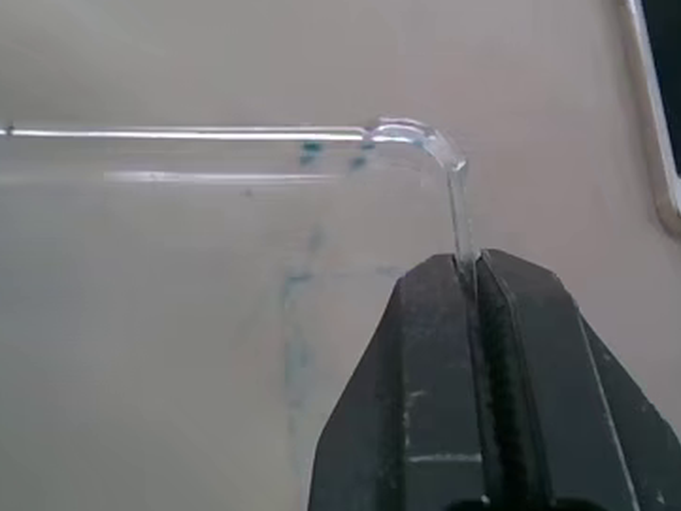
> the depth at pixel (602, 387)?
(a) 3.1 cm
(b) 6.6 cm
(b)
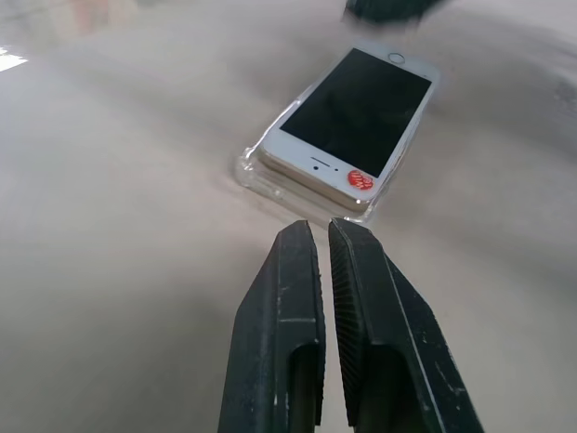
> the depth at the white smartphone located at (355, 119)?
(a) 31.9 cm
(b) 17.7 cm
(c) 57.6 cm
(b)
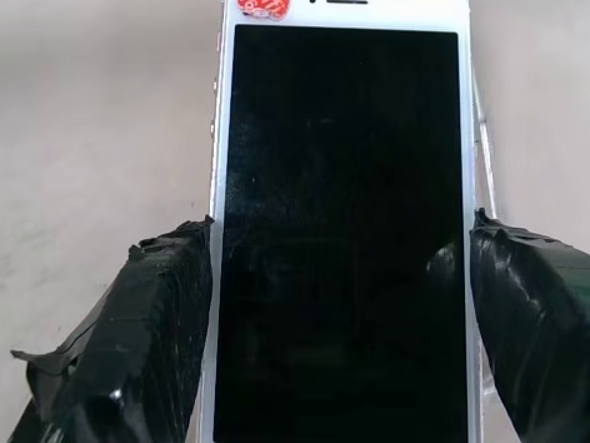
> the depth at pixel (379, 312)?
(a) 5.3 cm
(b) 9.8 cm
(b)
